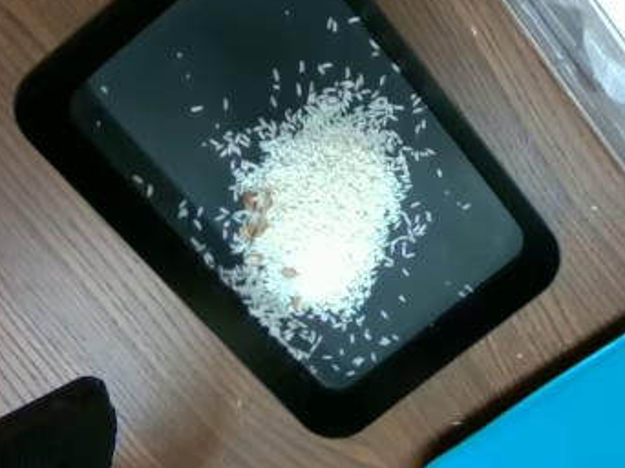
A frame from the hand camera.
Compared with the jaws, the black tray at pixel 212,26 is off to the left.
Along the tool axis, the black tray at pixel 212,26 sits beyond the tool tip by 27.9 cm.
